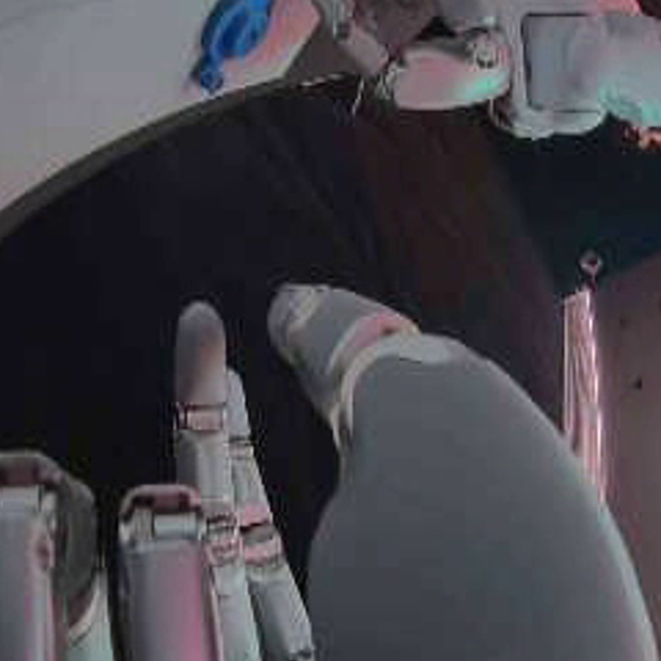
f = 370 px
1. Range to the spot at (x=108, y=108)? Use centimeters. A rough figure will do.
Around 21 centimetres.
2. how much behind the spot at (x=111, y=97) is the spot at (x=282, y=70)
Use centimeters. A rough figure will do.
Around 20 centimetres.
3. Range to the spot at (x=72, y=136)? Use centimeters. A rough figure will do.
Around 20 centimetres.
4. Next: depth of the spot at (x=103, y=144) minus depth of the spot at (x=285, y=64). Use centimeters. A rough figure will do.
Around -16 centimetres.
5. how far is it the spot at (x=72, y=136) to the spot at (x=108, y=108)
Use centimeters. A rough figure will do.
Around 3 centimetres.
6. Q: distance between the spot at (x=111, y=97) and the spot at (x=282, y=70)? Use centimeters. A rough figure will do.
Around 24 centimetres.
